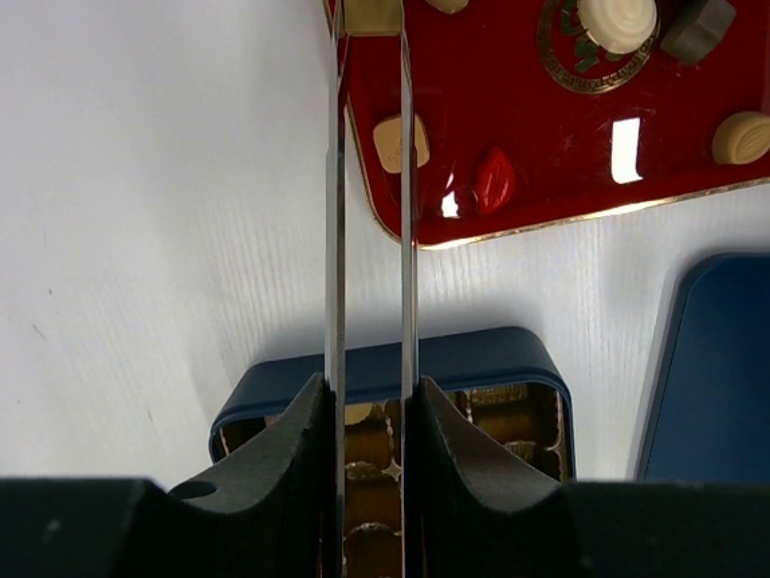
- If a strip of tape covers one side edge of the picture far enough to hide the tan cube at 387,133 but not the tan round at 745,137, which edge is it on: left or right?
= left
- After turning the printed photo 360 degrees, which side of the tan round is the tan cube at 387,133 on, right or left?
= left
